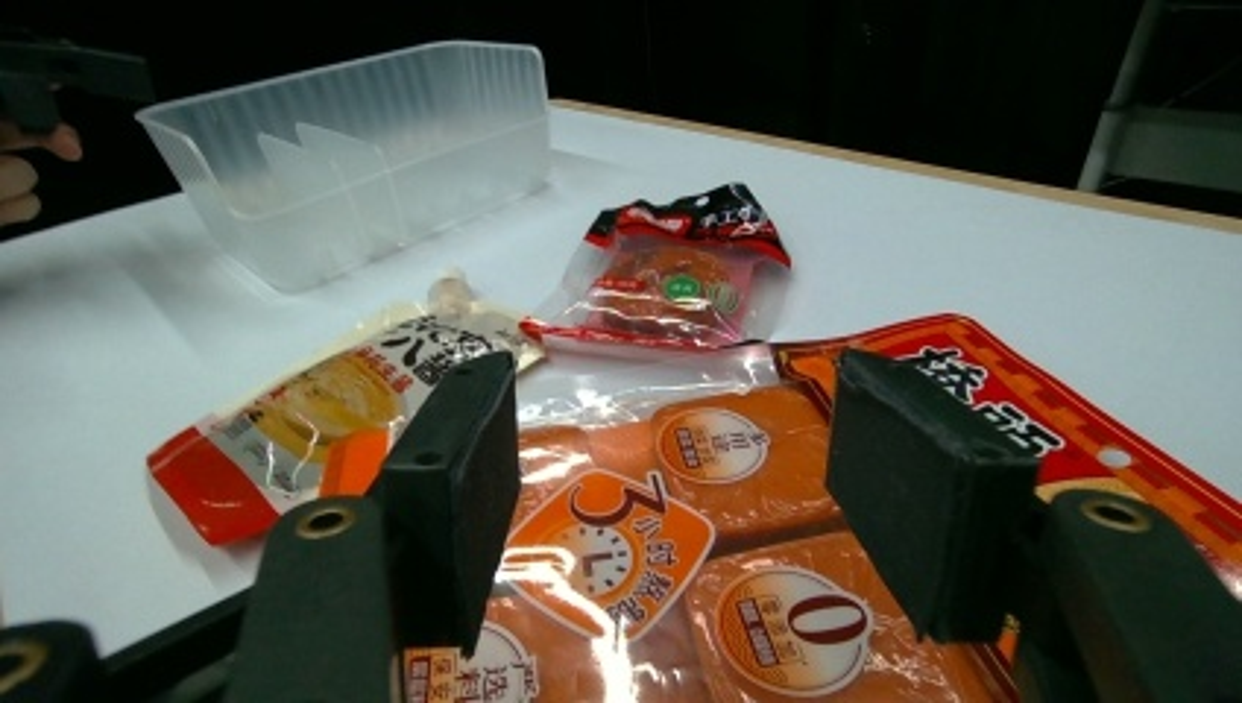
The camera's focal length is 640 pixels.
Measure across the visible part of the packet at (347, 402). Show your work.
Physical size ≈ 15.5 cm
Opposite edges: (180, 508), (500, 307)
Size in the image = √((500 - 180)² + (508 - 307)²) = 378 px
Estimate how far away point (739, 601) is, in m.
0.160
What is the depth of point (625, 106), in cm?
165.3
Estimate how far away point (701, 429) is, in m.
0.216
